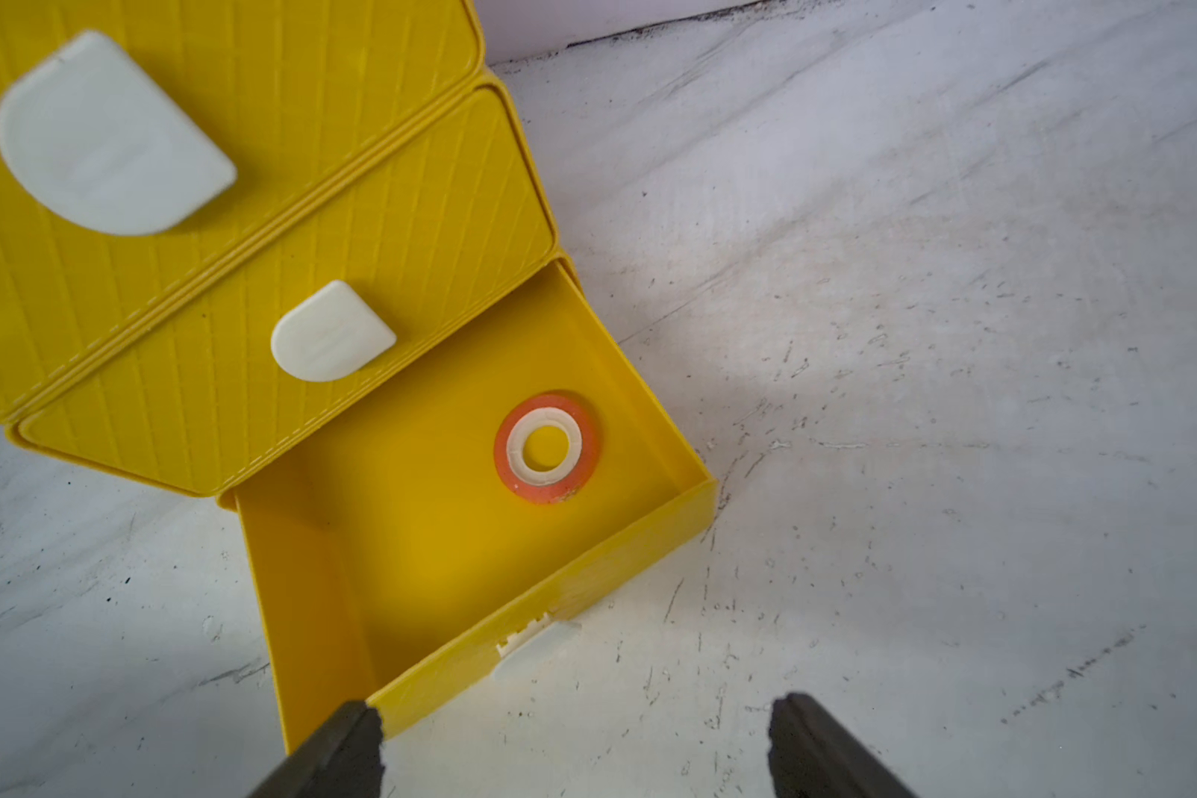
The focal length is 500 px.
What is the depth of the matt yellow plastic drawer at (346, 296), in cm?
17.8
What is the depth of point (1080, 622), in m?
0.185
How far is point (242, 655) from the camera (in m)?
0.277
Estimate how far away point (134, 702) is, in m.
0.286
